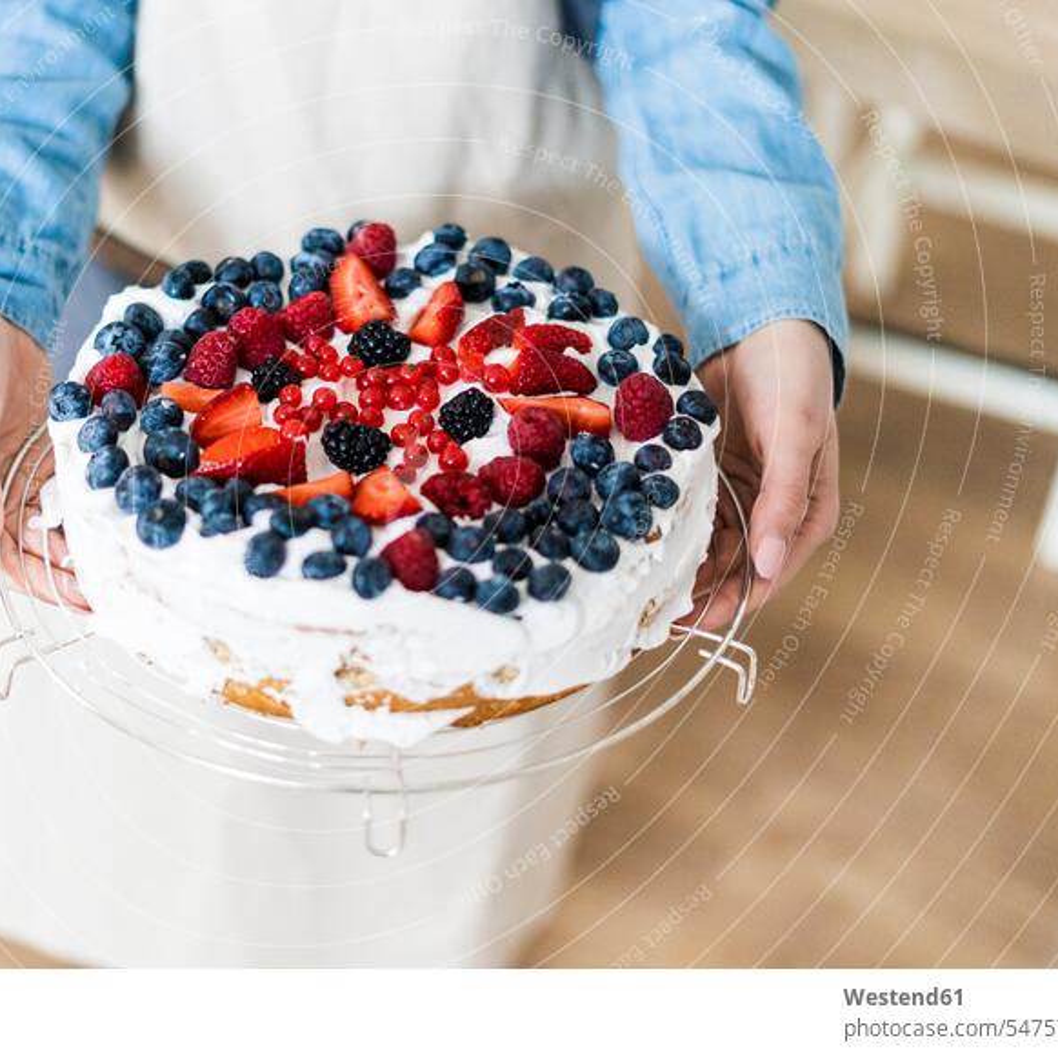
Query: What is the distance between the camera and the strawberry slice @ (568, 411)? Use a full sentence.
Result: From the look of it, the strawberry slice @ (568, 411) is 82.0 cm from the camera.
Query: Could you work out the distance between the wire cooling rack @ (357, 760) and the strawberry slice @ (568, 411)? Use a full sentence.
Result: The vector from the wire cooling rack @ (357, 760) to the strawberry slice @ (568, 411) has a length of 18.9 cm.
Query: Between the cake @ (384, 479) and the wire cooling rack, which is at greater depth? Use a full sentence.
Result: Of the two, the cake @ (384, 479) and the wire cooling rack, the farther is the wire cooling rack.
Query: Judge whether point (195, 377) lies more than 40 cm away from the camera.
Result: Yes
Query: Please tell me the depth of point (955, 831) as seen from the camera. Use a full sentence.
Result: From the viewpoint of this photo, point (955, 831) is 98.4 cm away.
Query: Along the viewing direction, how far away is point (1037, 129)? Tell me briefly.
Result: The distance from the camera to point (1037, 129) is 91.2 cm.
